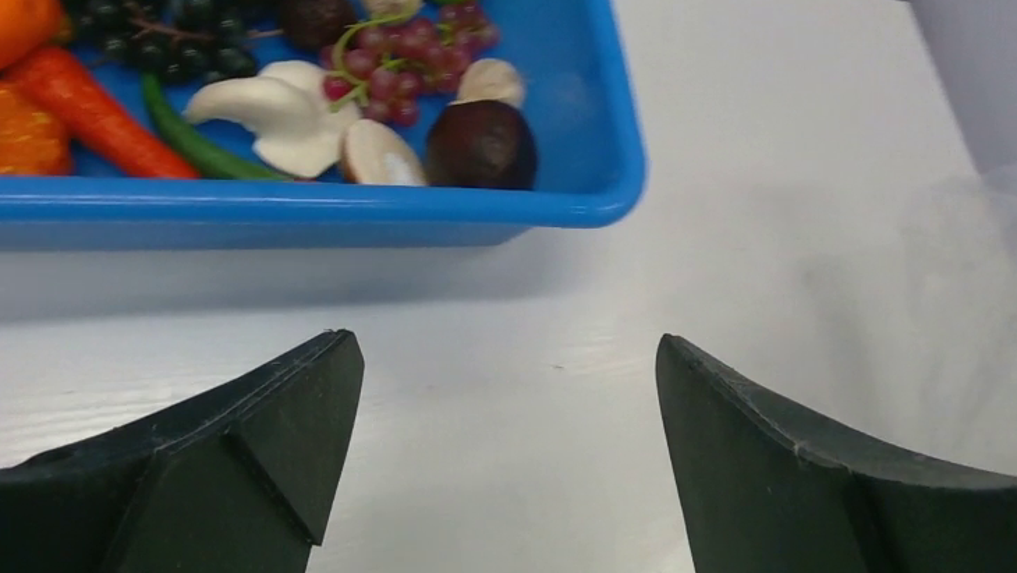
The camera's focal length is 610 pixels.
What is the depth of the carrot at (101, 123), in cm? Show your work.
True size ~ 2.8 cm
Opposite edges: (85, 145), (118, 103)
Size in pixels = sqrt((118 - 85)**2 + (145 - 103)**2) = 53 px
Distance = focal length * true size / size in pixels = 610 * 2.8 / 53 = 32.2 cm
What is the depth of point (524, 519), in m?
0.376
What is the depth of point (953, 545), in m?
0.048
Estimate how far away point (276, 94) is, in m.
0.348
